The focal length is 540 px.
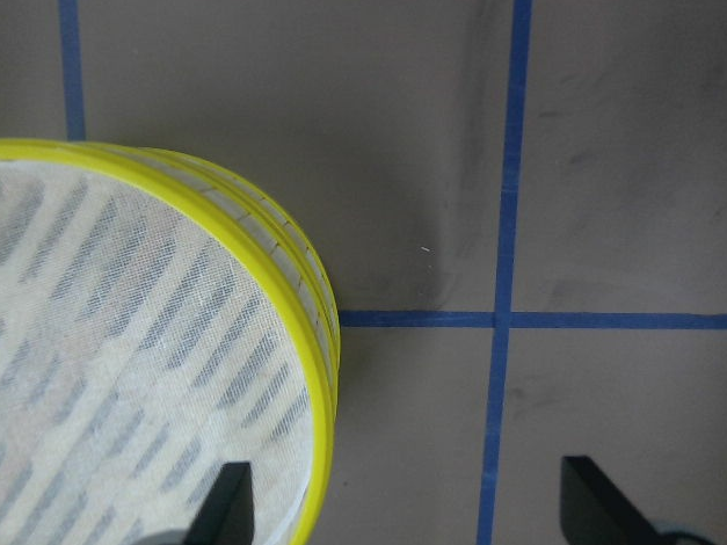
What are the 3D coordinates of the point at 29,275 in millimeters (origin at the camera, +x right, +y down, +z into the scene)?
(-136, 1, 219)

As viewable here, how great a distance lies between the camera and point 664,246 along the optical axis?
31.2 cm

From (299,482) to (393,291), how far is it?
122mm

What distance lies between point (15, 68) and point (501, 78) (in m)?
0.26

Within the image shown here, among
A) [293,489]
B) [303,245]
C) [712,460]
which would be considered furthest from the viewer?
[712,460]

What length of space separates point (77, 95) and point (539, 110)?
252mm

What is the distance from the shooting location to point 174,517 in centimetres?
24.4

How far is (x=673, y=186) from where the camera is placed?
0.30 meters

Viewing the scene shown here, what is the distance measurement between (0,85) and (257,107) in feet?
0.45

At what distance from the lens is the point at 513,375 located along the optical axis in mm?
327

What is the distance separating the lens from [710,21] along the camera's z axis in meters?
0.29

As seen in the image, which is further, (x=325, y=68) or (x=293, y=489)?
(x=325, y=68)

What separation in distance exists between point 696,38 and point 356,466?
31.6 cm

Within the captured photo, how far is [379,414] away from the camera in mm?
331

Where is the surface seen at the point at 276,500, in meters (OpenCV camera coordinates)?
(-0.039, 0.102, 0.241)

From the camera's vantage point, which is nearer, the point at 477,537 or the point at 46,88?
the point at 46,88

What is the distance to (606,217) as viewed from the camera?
308 mm

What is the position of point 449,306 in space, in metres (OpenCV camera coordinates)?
(0.051, 0.020, 0.317)

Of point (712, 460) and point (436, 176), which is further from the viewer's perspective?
point (712, 460)

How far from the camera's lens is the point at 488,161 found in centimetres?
30.0

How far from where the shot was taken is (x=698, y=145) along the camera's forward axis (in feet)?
0.99

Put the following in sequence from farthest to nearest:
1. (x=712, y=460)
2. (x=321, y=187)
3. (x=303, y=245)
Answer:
1. (x=712, y=460)
2. (x=321, y=187)
3. (x=303, y=245)

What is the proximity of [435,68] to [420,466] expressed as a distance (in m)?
0.24
